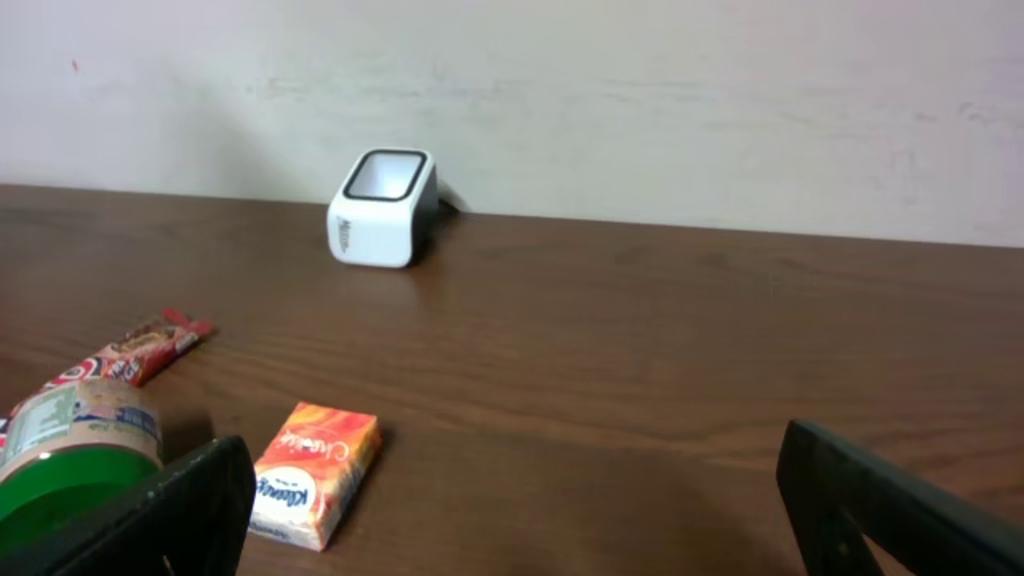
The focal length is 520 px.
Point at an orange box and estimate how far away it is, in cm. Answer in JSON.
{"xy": [314, 461], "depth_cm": 27.3}
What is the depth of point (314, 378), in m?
0.377
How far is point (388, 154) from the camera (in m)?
0.551
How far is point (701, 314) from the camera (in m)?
0.439
